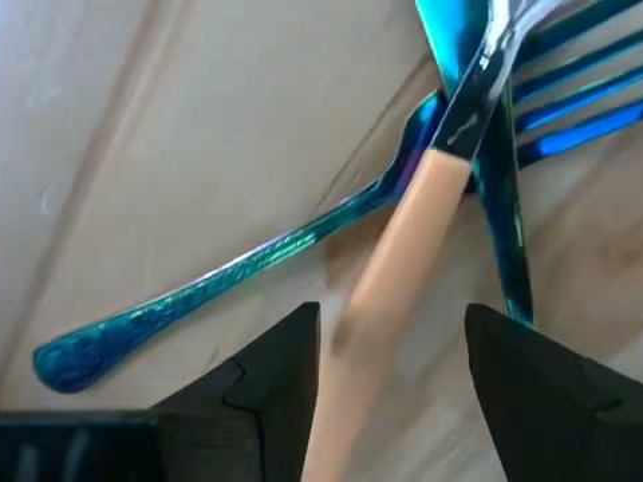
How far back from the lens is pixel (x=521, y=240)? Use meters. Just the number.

0.100

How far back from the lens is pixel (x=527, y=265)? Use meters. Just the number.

0.102

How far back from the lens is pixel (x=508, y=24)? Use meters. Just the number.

0.083

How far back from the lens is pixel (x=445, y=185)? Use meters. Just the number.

0.092

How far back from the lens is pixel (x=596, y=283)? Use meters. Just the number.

0.102

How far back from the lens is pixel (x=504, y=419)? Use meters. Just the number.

0.082

